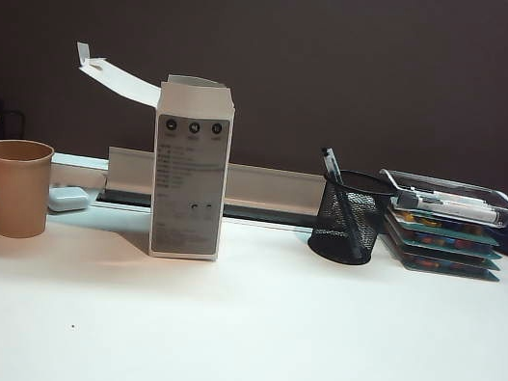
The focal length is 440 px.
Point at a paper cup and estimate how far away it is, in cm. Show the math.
Location: (16, 186)
Edge pixels: (17, 140), (17, 237)
Apparent size = 237 - 140 = 97 px
Real size ≈ 11.0 cm
Distance = focal length · real size / apparent size = 440 · 11.0 / 97 = 49.9 cm
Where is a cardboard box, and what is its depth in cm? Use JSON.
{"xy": [192, 179], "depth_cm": 45.8}
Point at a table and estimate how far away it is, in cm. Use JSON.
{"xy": [280, 367], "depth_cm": 36.2}
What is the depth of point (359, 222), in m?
0.54
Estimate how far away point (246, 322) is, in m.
0.41
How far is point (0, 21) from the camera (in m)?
0.62
